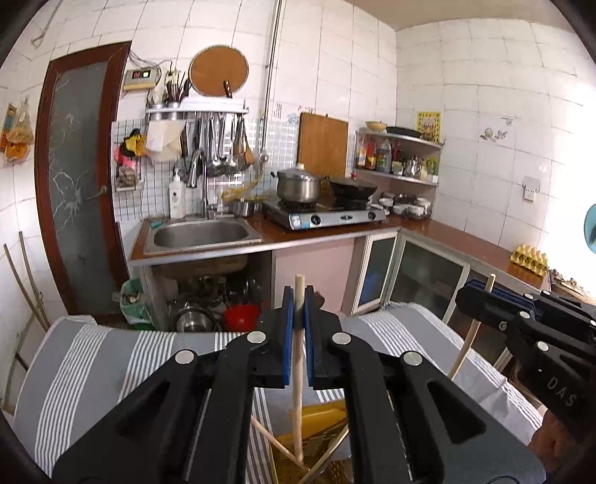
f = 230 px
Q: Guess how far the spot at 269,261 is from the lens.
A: 103.0 centimetres
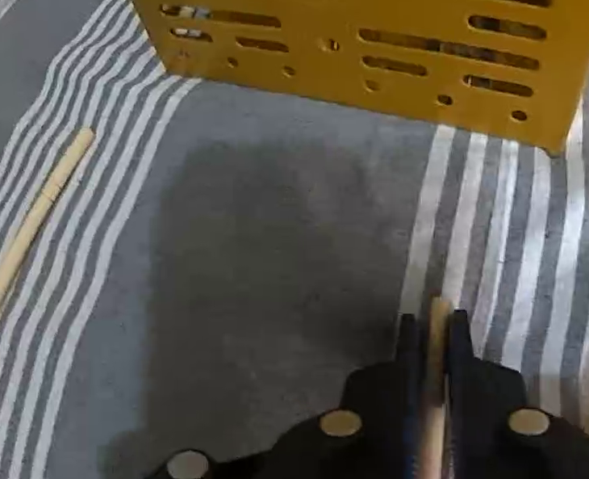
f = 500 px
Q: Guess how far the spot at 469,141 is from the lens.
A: 14.5 centimetres
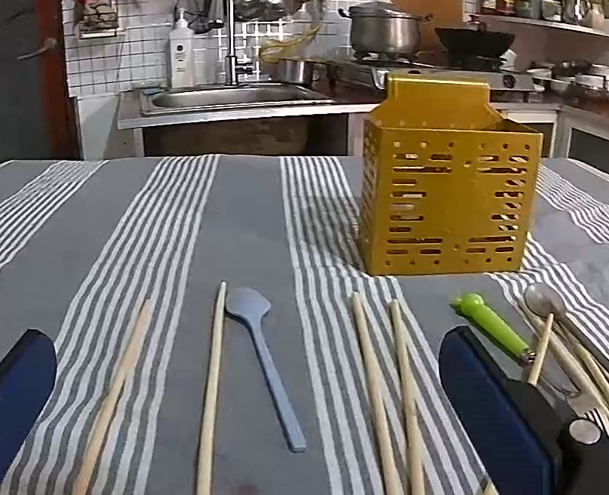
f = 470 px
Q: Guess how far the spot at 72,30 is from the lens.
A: 132.7 centimetres
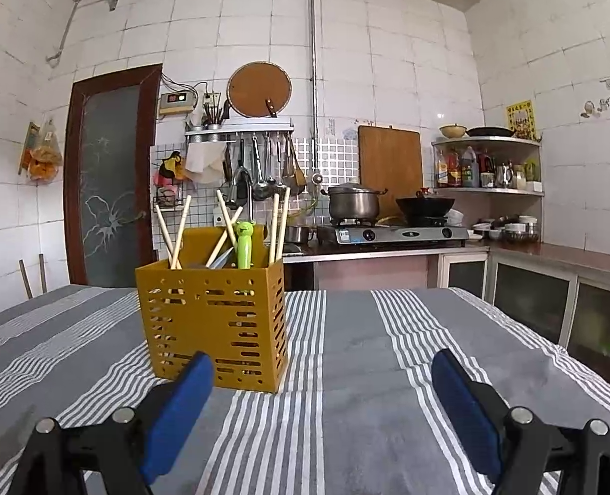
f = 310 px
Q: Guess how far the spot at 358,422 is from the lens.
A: 22.1 centimetres
